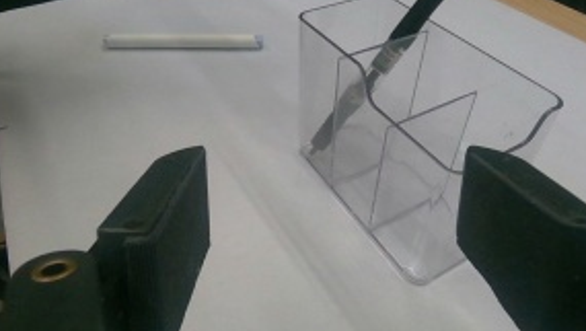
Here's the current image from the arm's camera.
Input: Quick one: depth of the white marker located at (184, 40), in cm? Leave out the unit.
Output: 40.6
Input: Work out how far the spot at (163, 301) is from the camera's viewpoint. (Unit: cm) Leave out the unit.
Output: 7.1
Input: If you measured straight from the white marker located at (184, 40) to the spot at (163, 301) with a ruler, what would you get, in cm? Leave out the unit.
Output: 37.0
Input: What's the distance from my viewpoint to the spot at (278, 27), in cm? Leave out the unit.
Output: 44.1
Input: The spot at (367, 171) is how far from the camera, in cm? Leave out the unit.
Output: 23.6
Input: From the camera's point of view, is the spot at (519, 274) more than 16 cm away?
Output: no
